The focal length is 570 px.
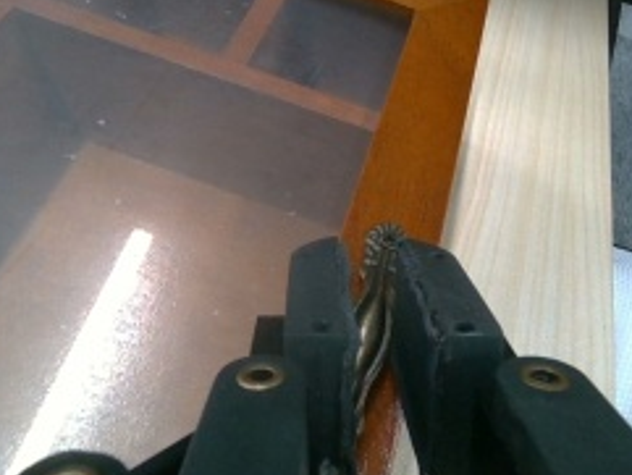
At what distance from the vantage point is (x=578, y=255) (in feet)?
0.726

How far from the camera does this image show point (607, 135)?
0.861ft

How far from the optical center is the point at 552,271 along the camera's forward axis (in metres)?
0.215

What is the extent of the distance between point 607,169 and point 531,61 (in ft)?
0.219

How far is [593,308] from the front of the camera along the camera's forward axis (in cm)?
20.9

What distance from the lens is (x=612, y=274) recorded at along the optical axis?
0.221 metres

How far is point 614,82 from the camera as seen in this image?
5.198ft

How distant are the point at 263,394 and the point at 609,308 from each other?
18.4 cm

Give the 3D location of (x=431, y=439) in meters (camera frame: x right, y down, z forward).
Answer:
(0.016, 0.028, 0.078)

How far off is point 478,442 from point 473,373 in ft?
0.033

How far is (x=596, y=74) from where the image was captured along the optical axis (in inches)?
11.19

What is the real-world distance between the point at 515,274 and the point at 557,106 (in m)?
0.100

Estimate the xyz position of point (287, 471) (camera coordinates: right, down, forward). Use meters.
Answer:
(-0.003, 0.024, 0.057)

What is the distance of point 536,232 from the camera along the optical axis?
223 mm

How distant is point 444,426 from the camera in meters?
0.077

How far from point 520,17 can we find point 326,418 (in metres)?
0.278

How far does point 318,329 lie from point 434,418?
20 mm

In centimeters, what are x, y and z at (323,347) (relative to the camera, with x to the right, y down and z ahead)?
(0.1, 1.5, 7.8)
